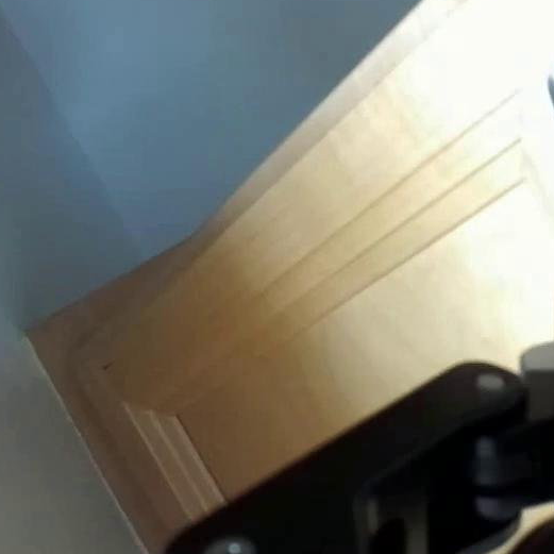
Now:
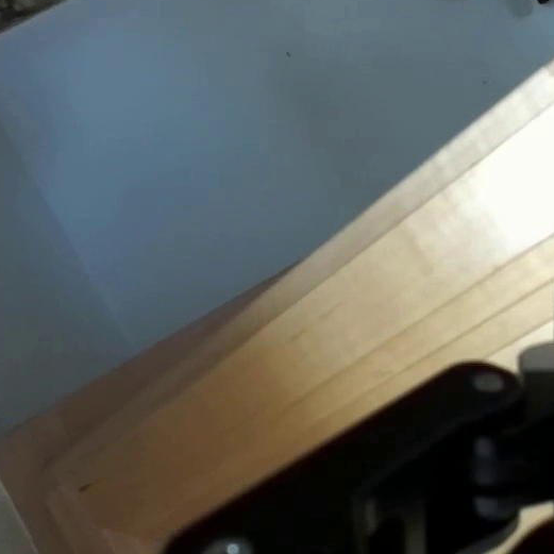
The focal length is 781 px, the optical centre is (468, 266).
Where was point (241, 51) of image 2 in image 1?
out of view
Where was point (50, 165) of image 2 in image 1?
[71, 93]
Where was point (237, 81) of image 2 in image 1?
[247, 14]
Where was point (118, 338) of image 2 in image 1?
[138, 257]
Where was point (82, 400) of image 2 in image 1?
[109, 292]
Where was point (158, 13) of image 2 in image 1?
out of view
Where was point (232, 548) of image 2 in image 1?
on the gripper
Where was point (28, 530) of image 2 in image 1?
[65, 404]
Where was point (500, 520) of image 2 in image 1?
on the gripper
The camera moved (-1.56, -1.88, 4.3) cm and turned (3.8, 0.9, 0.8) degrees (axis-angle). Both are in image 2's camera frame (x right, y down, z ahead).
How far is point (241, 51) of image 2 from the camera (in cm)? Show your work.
Same point in image 1: out of view, so can't triangulate
Estimated depth ≈ 74.1 cm
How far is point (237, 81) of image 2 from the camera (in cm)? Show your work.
Same point in image 1: (247, 14)
Lens distortion: small
Corrected for the turn = (247, 14) rotated by (-3.8, -0.9, -0.8) degrees = (235, 72)
Disparity in y = 72 - 81 = -9 px, too small to triangulate
Estimated depth ≈ 73.6 cm
